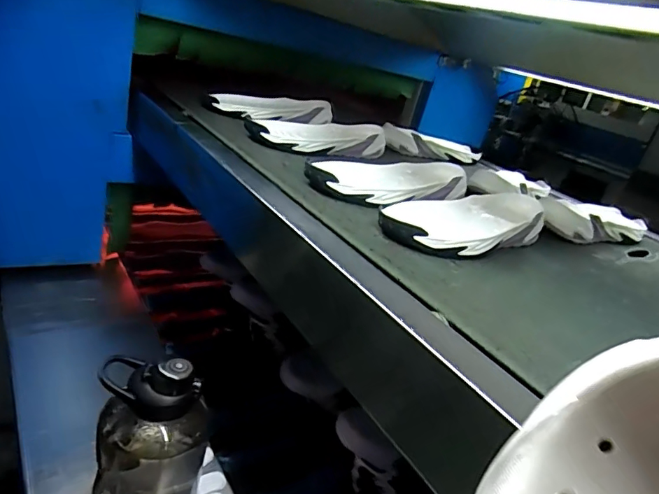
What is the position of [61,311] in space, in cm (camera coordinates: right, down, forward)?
(-41.8, 10.1, 74.5)

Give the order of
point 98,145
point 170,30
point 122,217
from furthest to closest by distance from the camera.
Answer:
point 122,217, point 98,145, point 170,30

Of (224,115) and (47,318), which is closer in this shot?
(224,115)

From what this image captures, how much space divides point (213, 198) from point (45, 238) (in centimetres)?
50.8

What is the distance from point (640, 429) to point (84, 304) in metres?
0.796

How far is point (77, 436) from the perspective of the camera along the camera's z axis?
2.044 ft

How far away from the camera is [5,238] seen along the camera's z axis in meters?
0.885

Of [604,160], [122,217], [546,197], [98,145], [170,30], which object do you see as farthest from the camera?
[604,160]

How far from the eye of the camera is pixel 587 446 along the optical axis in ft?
0.507

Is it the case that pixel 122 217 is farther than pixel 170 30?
Yes

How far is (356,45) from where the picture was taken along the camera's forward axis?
24.76 inches

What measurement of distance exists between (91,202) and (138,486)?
480 mm

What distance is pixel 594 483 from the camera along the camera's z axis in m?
0.152

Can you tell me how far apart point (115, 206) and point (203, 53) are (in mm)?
317

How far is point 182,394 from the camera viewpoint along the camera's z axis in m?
0.488

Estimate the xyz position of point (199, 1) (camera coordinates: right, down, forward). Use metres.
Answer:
(-0.133, -0.252, 0.490)

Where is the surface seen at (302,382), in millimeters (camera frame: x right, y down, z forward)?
(-39, 196, 692)

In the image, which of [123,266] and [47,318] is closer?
[47,318]

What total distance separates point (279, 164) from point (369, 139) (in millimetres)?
184

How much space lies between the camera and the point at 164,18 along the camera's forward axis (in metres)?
0.536

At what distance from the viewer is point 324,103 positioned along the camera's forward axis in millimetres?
756

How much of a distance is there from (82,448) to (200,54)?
53.6 cm

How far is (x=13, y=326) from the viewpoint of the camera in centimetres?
70.1
